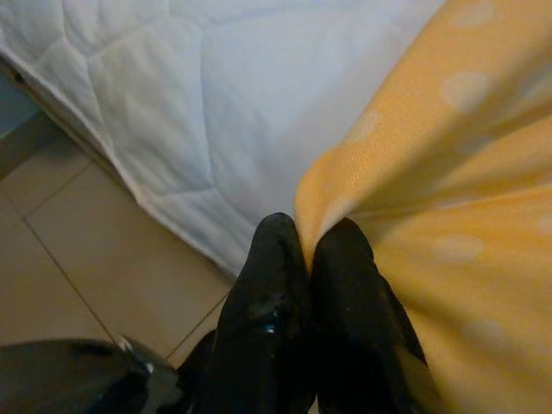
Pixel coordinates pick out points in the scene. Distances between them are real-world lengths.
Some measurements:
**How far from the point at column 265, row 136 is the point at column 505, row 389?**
13.1cm

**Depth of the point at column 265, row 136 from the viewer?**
17.0cm

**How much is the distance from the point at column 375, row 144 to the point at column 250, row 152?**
10.6cm

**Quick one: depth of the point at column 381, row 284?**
6.7cm

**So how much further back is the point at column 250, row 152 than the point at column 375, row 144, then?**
9.9cm

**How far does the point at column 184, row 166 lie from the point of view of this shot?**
20.9cm

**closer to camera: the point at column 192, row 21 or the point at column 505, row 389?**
The point at column 505, row 389

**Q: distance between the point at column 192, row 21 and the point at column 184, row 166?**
8.4cm

